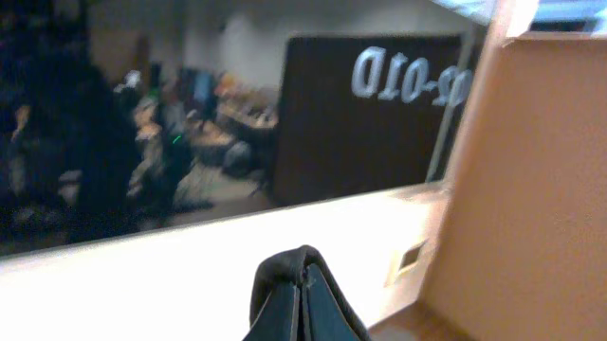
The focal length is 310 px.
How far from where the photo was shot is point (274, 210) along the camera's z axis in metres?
0.574

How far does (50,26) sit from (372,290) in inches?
30.83

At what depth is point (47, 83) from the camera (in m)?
0.329

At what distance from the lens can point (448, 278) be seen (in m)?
0.918

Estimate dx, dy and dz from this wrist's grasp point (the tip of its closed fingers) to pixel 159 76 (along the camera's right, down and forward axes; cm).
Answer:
(-18.3, -15.5, 29.5)

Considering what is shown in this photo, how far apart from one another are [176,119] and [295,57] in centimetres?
20.8

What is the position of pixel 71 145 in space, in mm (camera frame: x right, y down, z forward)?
(-275, -31, 360)

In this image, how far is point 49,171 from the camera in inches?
14.03

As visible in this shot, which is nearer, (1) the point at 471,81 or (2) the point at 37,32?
(2) the point at 37,32

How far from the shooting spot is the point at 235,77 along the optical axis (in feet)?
1.471

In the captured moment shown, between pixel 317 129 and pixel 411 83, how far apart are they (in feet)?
0.875

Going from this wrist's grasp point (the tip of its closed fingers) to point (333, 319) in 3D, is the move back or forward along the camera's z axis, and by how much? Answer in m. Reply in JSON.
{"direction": "back", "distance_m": 0.034}

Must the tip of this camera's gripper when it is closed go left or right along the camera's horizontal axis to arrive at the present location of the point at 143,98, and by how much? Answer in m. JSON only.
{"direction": "left", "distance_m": 0.203}

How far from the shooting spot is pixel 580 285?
0.669 metres

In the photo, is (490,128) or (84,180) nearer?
(84,180)

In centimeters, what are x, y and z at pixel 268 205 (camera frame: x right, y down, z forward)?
(-6.5, 6.2, 56.3)

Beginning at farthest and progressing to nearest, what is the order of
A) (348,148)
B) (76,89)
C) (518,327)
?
(518,327) > (348,148) > (76,89)

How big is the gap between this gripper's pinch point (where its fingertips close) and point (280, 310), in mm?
31

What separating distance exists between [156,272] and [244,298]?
169mm

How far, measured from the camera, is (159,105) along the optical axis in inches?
15.81

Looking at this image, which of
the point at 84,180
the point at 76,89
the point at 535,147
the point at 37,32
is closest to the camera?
the point at 37,32

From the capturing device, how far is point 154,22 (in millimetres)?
367

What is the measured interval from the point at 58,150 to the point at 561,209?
93.4cm

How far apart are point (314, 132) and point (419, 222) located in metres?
0.428

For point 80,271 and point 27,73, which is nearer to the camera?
point 27,73

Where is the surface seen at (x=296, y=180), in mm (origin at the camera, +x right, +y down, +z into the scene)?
(-15, 17, 582)

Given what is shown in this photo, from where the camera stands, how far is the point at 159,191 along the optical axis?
439mm
